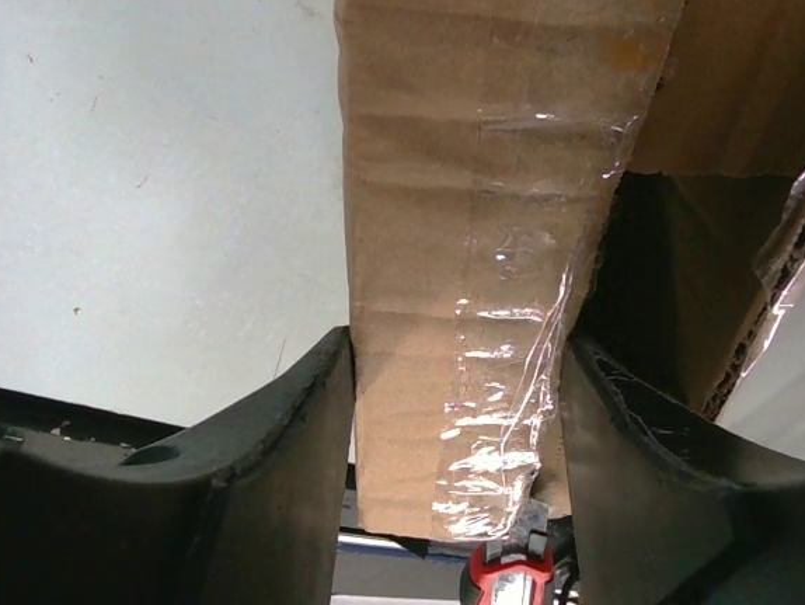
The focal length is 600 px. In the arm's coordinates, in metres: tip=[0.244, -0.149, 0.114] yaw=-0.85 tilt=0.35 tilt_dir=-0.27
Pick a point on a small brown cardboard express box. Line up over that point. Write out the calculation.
Small brown cardboard express box: pixel (512, 32)
Spot straight below the gripper: (460, 341)
Error right in the picture ≈ 0.006 m
Error up in the picture ≈ 0.078 m
Picture right, in the arm's axes = (cos(yaw), sin(yaw)) = (cos(-0.85), sin(-0.85)) = (0.660, -0.751)
Picture up, in the arm's axes = (-sin(yaw), cos(yaw)) = (0.751, 0.660)
Move = error right * picture right + error up * picture up = 0.006 * (0.660, -0.751) + 0.078 * (0.751, 0.660) = (0.063, 0.047) m
New position = tip + move = (0.244, -0.149) + (0.063, 0.047) = (0.307, -0.102) m
Length of the move = sqrt(0.063^2 + 0.047^2) = 0.079 m
Already lined up (within 0.02 m)? 0.079 >= 0.02, so no
